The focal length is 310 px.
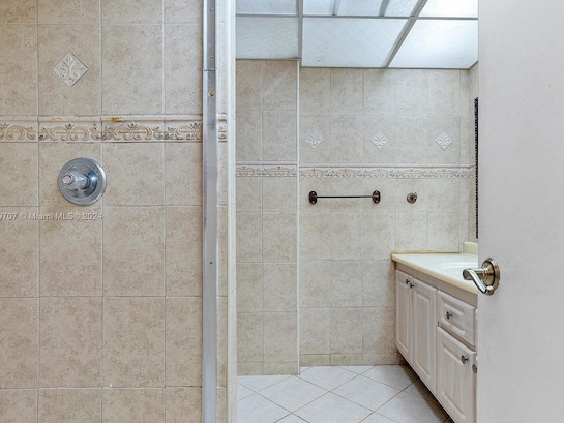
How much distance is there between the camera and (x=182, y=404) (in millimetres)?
1032

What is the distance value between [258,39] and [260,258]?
4.70ft

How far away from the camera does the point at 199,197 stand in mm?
1043

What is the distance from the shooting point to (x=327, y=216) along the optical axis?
233cm

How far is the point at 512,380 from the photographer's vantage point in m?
0.61

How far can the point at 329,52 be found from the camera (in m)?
2.12

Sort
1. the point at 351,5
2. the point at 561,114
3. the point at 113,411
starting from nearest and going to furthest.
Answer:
the point at 561,114 → the point at 113,411 → the point at 351,5

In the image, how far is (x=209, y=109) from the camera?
1.03 meters

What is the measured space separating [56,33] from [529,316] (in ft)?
4.93

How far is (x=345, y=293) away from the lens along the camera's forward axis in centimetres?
230

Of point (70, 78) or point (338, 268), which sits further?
point (338, 268)

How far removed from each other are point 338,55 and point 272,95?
1.74ft

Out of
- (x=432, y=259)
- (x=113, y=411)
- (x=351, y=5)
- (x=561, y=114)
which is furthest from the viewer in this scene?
(x=432, y=259)

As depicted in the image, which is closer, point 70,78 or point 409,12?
point 70,78

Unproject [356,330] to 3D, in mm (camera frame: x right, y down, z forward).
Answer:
(562, 892, 2298)

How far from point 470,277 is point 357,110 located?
1879 millimetres

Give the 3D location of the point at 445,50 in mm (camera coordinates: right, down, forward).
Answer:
(1088, -1069, 2034)

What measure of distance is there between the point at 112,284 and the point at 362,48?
77.8 inches

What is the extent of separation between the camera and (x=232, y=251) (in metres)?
1.09

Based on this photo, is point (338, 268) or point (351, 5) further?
point (338, 268)

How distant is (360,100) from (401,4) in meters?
0.75

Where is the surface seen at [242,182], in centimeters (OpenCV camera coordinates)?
(-27, -20, 226)

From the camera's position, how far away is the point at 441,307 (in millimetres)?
1540
